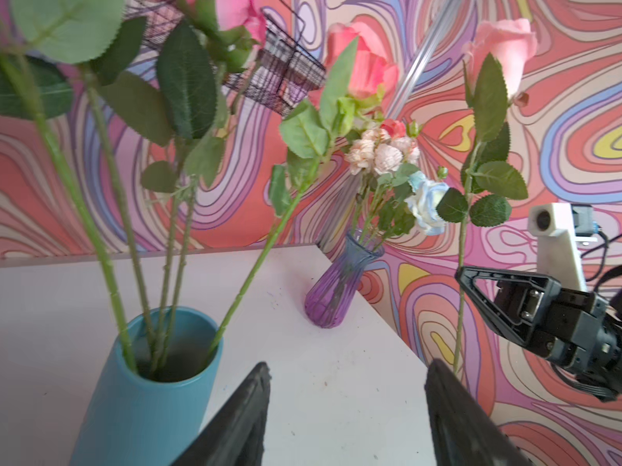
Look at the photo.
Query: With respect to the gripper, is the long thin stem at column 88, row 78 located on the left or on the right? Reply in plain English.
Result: Easy: left.
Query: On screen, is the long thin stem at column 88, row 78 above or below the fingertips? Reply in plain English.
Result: In the image, the long thin stem at column 88, row 78 is above the fingertips.
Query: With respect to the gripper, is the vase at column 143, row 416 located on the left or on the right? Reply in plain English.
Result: Easy: left.
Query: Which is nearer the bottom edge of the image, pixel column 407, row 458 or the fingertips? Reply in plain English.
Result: Pixel column 407, row 458 is closer to the bottom edge than the fingertips.
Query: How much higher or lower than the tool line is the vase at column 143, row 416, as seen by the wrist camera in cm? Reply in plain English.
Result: Looks like 9.9 centimeters down.
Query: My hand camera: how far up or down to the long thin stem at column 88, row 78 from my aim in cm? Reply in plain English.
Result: Moving 9.3 centimeters up aligns it.
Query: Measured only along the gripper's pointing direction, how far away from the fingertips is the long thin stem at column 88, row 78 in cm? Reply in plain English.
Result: About 10.6 centimeters.
